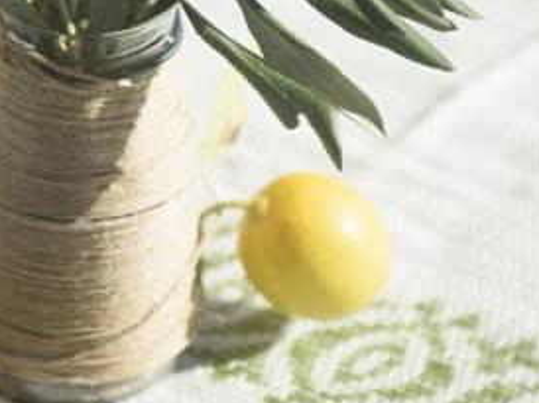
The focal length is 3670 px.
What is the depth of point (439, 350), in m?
1.41
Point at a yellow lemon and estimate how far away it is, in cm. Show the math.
Position in the image: (313, 246)
Edge pixels: (254, 197), (374, 295)
Apparent size = √((374 - 254)² + (295 - 197)²) = 155 px
Real size ≈ 5.9 cm
Distance = focal length · real size / apparent size = 3670 · 5.9 / 155 = 139.7 cm
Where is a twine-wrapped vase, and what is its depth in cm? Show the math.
Position in the image: (75, 217)
Edge pixels: (63, 402), (91, 36)
Apparent size = √((91 - 63)² + (402 - 36)²) = 367 px
Real size ≈ 13.3 cm
Distance = focal length · real size / apparent size = 3670 · 13.3 / 367 = 133.0 cm
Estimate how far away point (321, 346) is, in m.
1.41
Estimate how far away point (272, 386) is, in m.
1.39
